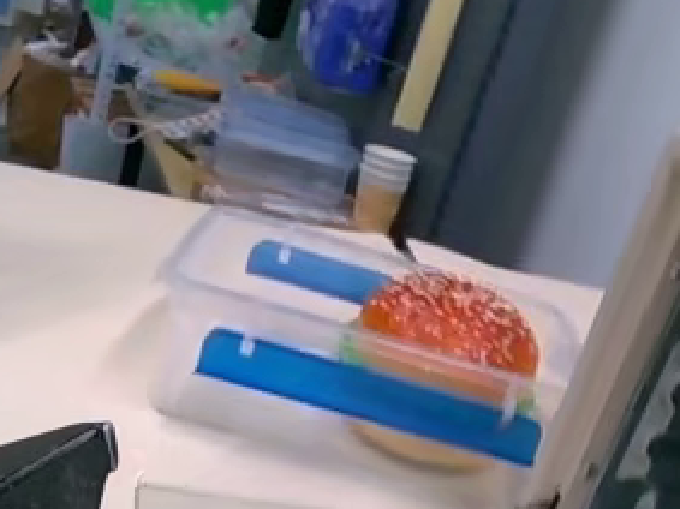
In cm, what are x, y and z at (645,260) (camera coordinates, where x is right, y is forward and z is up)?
(10.2, 31.3, -0.2)

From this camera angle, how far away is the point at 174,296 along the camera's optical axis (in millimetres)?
404

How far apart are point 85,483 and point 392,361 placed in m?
0.319

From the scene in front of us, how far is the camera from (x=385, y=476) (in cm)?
43.1

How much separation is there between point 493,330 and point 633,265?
146 millimetres

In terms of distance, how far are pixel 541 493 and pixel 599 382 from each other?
4.9cm

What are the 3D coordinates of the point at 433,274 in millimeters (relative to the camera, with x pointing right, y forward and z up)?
(49, 489, -11)

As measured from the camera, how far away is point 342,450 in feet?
1.459

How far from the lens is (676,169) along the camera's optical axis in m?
0.303

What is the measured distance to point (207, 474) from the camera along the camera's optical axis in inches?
15.54

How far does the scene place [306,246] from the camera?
538mm

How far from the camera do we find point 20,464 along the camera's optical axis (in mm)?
81

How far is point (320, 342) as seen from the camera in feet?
1.326

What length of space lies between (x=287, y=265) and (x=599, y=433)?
24.7 cm

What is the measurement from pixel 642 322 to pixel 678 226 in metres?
0.034

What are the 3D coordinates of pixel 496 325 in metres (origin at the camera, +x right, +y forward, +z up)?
(0.076, 0.458, -0.035)

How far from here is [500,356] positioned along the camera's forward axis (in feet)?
1.460
